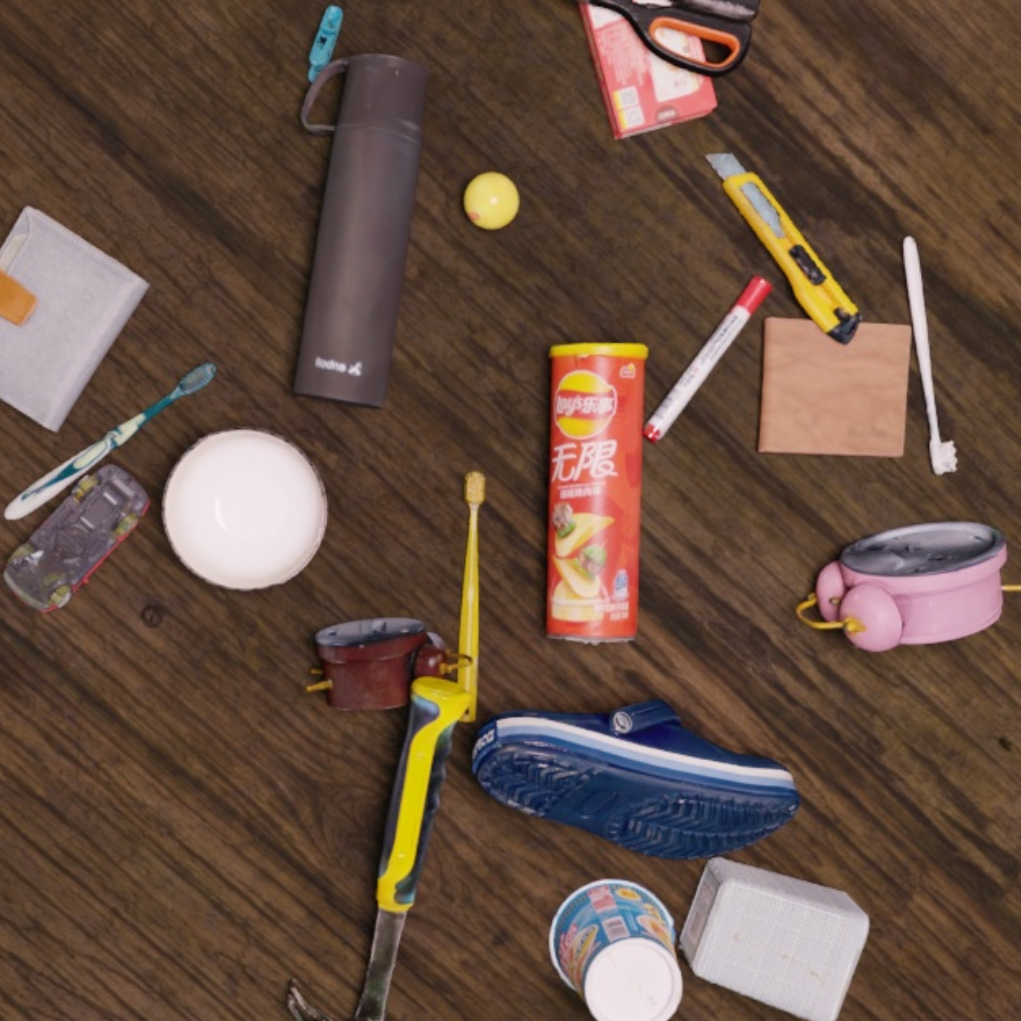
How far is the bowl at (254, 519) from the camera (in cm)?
109.1
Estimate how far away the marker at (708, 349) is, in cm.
112.4
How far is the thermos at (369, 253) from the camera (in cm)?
108.2
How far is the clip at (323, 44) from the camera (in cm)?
108.6
